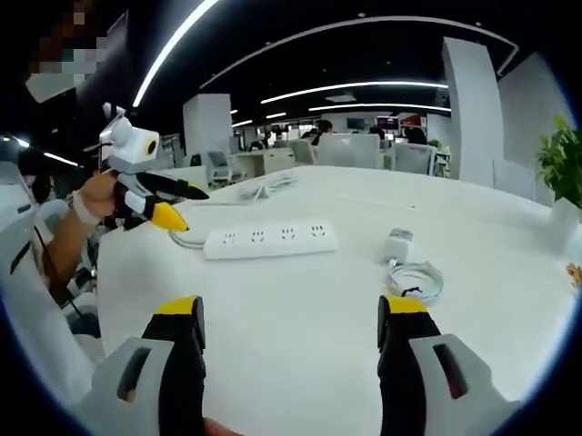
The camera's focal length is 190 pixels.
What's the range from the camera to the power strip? The power strip sits about 27.9cm away.
